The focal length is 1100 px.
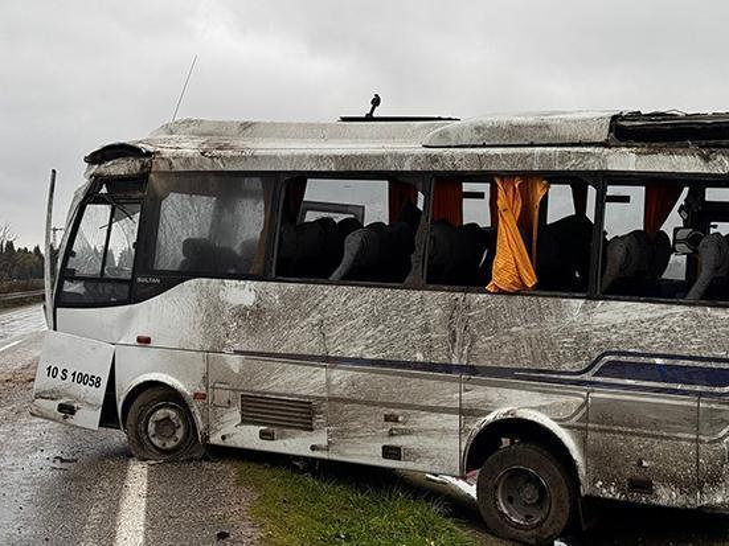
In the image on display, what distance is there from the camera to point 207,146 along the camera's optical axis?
10.2 m

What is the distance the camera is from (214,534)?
736cm

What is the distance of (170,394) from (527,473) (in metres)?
3.61

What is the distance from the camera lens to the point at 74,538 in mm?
7329

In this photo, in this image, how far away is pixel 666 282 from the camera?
7900 mm

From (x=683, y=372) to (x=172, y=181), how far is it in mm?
5036

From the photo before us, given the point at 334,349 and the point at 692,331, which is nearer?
the point at 692,331

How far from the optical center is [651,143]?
7.74 m

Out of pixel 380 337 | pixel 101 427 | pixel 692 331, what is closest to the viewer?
pixel 692 331

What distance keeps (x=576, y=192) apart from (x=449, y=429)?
204 centimetres

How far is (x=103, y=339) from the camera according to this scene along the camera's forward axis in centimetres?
1048

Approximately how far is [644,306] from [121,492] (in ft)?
14.1

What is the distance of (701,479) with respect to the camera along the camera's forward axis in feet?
24.2

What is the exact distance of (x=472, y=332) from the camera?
27.3 feet

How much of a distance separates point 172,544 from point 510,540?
2.64 metres

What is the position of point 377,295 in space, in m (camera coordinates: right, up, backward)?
(0.11, -0.18, -8.81)

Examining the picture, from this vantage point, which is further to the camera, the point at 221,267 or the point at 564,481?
the point at 221,267

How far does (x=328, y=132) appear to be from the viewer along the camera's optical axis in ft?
32.4

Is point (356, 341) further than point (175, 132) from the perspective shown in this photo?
No

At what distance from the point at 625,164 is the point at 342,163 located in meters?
2.49

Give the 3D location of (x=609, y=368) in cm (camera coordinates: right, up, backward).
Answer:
(173, -67, -772)

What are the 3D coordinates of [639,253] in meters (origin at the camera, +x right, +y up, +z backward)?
(2.00, 0.14, -7.95)

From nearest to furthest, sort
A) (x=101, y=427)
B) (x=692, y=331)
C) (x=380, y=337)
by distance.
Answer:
(x=692, y=331) < (x=380, y=337) < (x=101, y=427)
